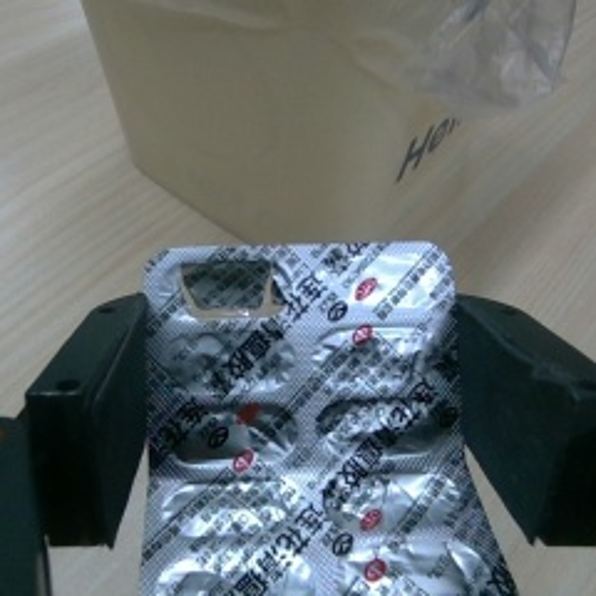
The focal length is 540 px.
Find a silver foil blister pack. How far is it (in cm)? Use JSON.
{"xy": [314, 500], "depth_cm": 8.7}
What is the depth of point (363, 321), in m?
0.097
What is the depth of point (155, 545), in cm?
8.2
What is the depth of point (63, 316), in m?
0.226
